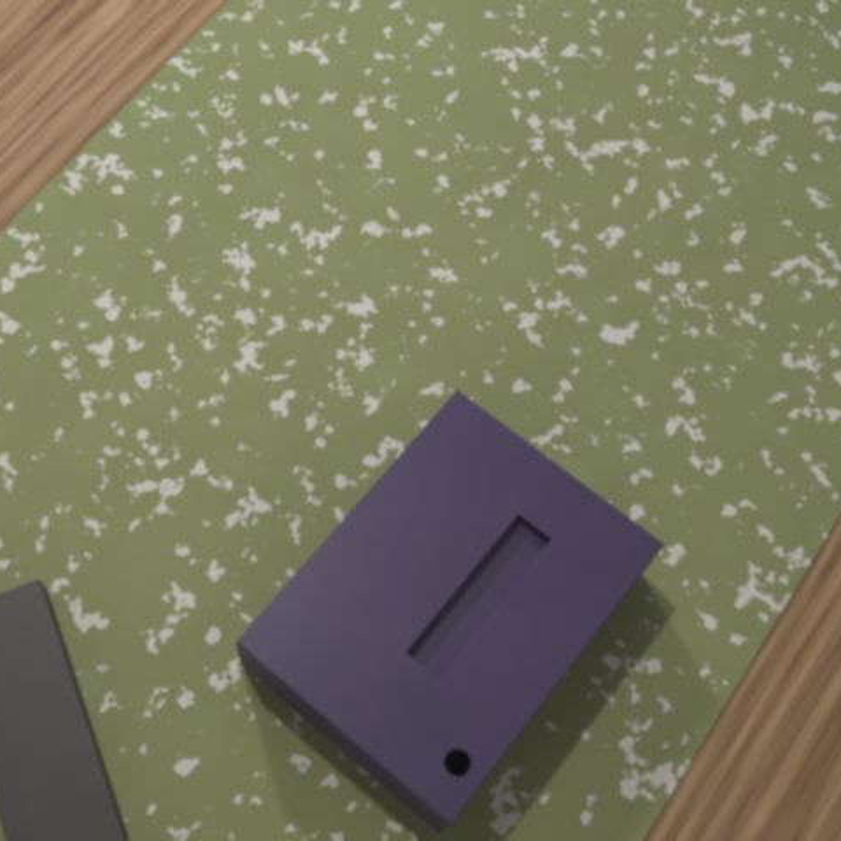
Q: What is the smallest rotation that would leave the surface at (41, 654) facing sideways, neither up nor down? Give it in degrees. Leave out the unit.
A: 90
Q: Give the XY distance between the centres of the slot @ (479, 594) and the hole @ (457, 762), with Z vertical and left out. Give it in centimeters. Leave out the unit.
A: 5
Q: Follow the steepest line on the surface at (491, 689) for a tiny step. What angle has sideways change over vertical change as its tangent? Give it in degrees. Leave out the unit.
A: 90
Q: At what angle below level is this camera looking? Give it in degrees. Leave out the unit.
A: 67
